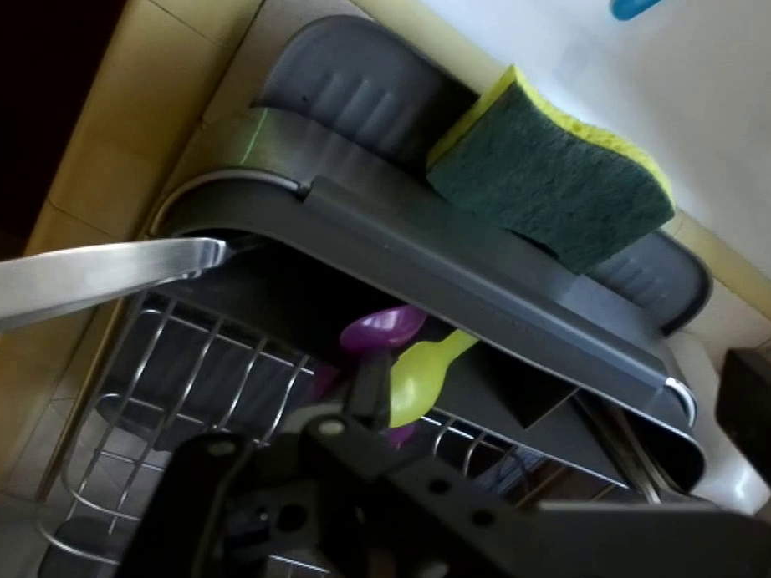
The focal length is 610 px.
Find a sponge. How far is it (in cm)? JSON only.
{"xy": [548, 176], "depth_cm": 31.1}
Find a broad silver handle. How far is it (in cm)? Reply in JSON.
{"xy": [56, 286], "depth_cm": 20.3}
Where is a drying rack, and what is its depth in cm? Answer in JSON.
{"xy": [415, 251], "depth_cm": 27.6}
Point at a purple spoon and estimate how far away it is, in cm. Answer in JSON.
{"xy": [385, 328], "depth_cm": 25.3}
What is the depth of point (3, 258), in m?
1.385
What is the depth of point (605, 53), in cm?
49.1
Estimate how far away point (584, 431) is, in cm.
35.3
